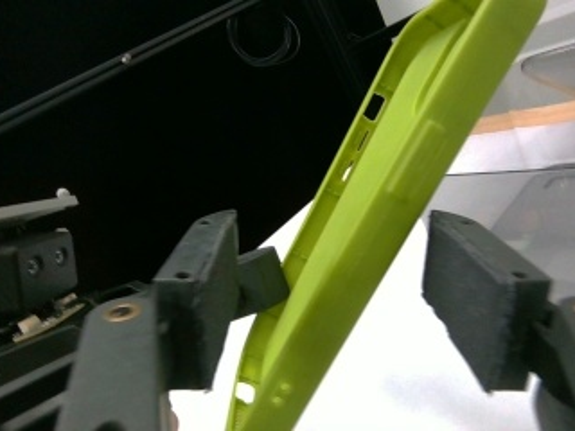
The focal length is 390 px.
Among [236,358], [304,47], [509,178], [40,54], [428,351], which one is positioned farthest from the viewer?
[304,47]

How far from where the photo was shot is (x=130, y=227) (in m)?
1.205

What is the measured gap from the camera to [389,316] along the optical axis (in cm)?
28.5

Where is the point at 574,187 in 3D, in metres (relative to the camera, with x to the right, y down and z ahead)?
(0.221, -0.021, 0.293)

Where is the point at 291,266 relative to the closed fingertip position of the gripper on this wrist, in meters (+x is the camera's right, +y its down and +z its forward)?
(-0.010, 0.017, 0.064)

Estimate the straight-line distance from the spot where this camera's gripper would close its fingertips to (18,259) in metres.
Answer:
0.141

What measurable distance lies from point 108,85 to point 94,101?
0.208 feet

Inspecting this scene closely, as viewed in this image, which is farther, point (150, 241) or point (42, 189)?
point (150, 241)

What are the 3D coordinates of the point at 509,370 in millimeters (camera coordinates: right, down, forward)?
(45, 32, 78)

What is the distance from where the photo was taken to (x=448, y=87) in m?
0.090

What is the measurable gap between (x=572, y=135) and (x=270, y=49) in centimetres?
125.4

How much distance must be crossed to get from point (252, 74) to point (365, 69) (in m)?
0.435

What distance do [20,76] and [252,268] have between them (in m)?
1.168

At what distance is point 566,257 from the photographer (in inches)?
9.57

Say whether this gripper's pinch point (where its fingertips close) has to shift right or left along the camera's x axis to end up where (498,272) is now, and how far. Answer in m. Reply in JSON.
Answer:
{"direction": "right", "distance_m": 0.030}

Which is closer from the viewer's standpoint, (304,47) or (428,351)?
(428,351)

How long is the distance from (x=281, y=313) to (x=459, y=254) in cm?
9.7

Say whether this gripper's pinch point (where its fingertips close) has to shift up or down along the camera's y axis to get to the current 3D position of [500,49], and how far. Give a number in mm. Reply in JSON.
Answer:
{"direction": "up", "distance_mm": 45}

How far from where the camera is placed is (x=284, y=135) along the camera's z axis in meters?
1.486

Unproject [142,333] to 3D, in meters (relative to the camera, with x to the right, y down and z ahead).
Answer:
(-0.023, 0.019, 0.064)

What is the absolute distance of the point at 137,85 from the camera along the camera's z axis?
1183 millimetres

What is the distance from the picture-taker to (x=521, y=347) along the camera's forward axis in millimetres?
76

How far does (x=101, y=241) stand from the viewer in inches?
45.78

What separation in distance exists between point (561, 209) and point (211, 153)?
117.1cm

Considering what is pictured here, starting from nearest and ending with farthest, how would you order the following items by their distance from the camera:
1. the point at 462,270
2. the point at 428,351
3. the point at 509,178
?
the point at 462,270 < the point at 509,178 < the point at 428,351

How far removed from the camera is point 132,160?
1.193 meters
